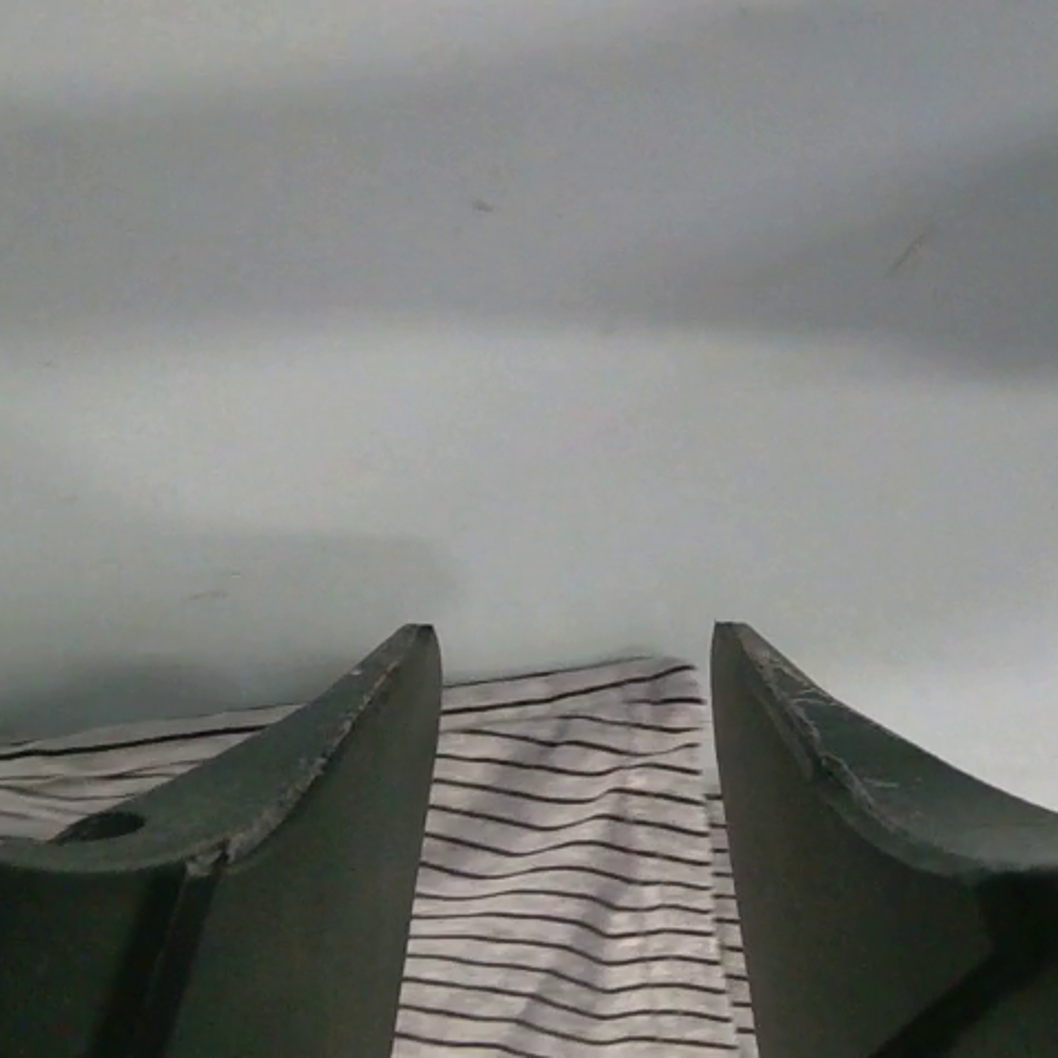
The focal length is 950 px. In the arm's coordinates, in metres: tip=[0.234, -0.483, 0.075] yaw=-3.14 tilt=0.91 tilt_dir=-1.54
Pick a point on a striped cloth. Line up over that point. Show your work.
Striped cloth: at (571, 946)
Spot straight below the gripper: (585, 627)
Error right in the picture ≈ -0.003 m
Error up in the picture ≈ -0.070 m
Picture right, in the arm's axes = (cos(yaw), sin(yaw)) = (cos(-3.14), sin(-3.14)) = (-1.000, -0.002)
Picture up, in the arm's axes = (-sin(yaw), cos(yaw)) = (0.002, -1.000)
Move = error right · picture right + error up · picture up = -0.003 · (-1.000, -0.002) + (-0.070) · (0.002, -1.000) = (0.003, 0.070) m
Target = tip + move = (0.234, -0.483) + (0.003, 0.070) = (0.237, -0.413) m
Distance to move = √(0.003² + 0.070²) = 0.070 m
Lined up already (within 0.02 m)? 0.070 ≥ 0.02, so no
